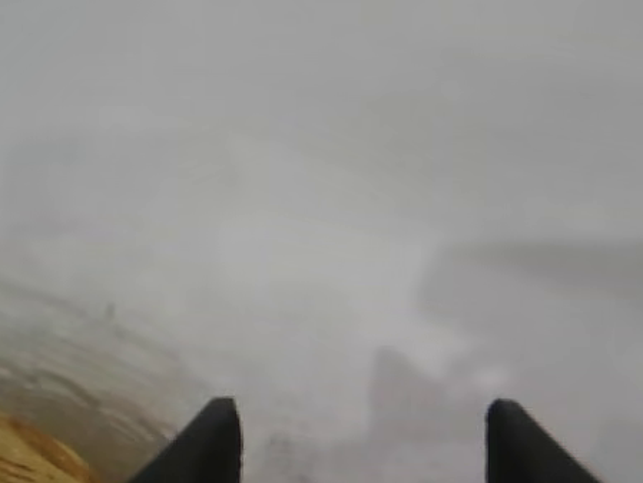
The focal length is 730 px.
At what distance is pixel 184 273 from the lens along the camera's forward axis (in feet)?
0.824

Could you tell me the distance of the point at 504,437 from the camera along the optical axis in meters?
0.104

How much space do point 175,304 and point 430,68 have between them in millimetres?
114

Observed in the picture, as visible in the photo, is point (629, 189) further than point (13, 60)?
No

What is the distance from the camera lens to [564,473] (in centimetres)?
9.3

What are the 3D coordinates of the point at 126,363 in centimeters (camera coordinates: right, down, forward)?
(-6.5, 4.1, 25.2)

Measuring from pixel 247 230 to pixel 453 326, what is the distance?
7.6cm

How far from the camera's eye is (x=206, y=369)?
0.793ft

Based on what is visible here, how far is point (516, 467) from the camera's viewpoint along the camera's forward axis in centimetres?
9.9

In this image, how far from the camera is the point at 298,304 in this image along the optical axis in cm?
23.5

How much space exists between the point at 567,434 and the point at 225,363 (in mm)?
108

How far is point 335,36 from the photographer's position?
0.248 m

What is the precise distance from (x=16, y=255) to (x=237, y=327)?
0.302 ft

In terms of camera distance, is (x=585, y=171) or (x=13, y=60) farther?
(x=13, y=60)

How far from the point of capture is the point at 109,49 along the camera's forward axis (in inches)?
10.96

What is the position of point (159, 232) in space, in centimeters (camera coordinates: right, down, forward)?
(-5.5, -0.3, 25.7)

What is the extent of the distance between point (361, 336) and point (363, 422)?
0.026 m

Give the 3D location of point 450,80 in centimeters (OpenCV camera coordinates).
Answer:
(4.1, -5.1, 23.2)

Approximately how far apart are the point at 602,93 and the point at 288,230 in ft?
0.345

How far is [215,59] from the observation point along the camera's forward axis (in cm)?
26.2
